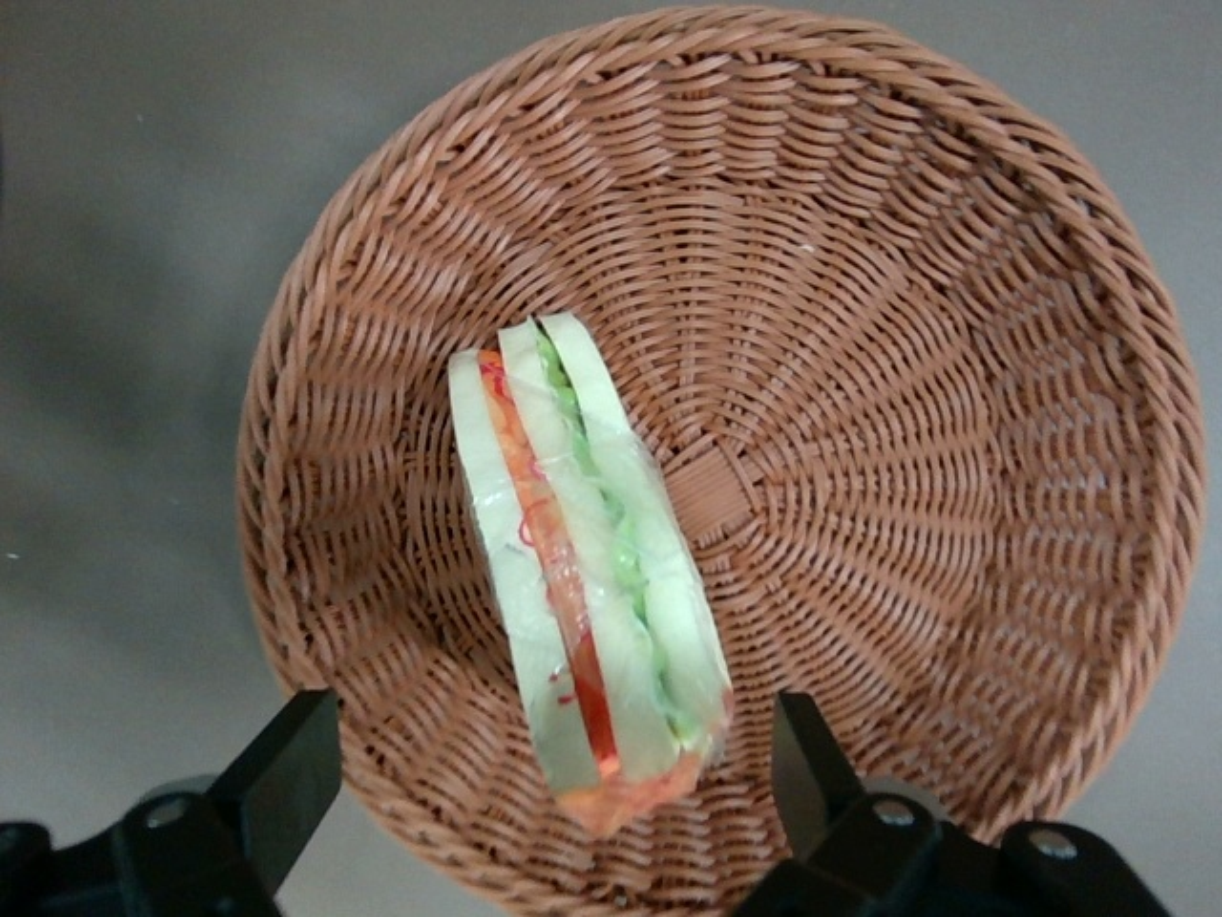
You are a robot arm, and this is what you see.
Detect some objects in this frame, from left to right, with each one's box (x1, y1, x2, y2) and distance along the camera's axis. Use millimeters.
- brown wicker basket: [239, 8, 1203, 915]; 257 mm
- wrapped sandwich: [449, 315, 731, 837]; 169 mm

